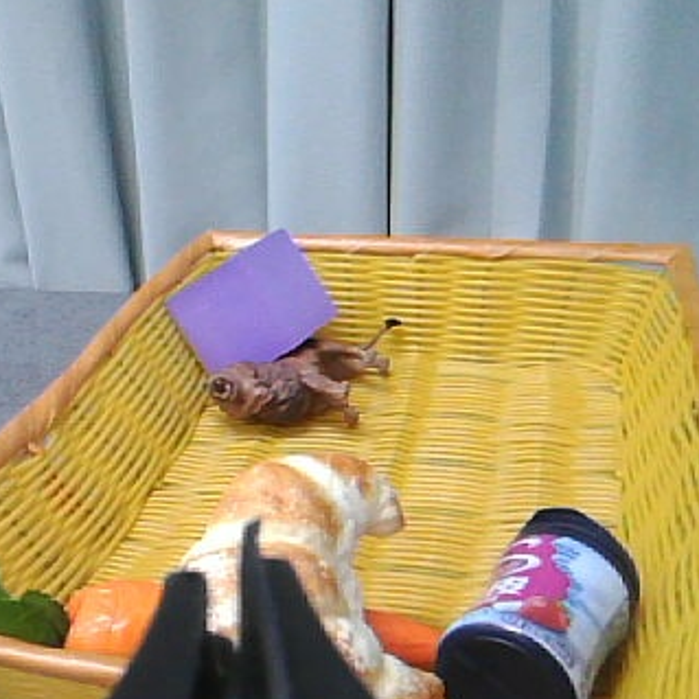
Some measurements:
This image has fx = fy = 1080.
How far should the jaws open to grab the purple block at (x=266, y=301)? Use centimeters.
Just about 7.7 cm.

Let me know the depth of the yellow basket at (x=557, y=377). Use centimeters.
Approximately 59.3 cm.

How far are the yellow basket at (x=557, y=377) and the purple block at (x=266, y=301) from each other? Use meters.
Just about 0.167 m.

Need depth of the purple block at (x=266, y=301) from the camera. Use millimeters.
Looks like 574 mm.

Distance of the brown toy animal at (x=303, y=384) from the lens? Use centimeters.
It's roughly 55.1 cm from the lens.

